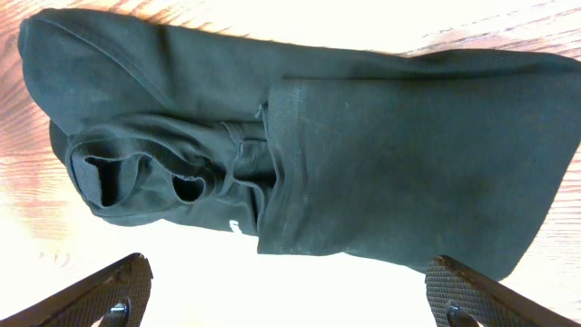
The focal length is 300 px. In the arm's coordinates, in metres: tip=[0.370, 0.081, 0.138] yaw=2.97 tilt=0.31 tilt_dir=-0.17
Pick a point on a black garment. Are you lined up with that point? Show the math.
Black garment: pixel (394, 162)
Where the gripper would land: (345, 139)
Gap right in the image ≈ 0.034 m
Gap up in the image ≈ -0.014 m
Image right, in the arm's axes = (cos(yaw), sin(yaw)) = (cos(2.97), sin(2.97)) = (-0.985, 0.171)
Image up, in the arm's axes = (-sin(yaw), cos(yaw)) = (-0.171, -0.985)
Move = gap right × image right + gap up × image up = 0.034 × (-0.985, 0.171) + (-0.014) × (-0.171, -0.985) = (-0.031, 0.020) m
New position = tip + move = (0.370, 0.081) + (-0.031, 0.020) = (0.339, 0.101) m
Length of the move = √((-0.031)² + 0.020²) = 0.037 m
Lined up (within 0.02 m)? 0.037 ≥ 0.02, so no
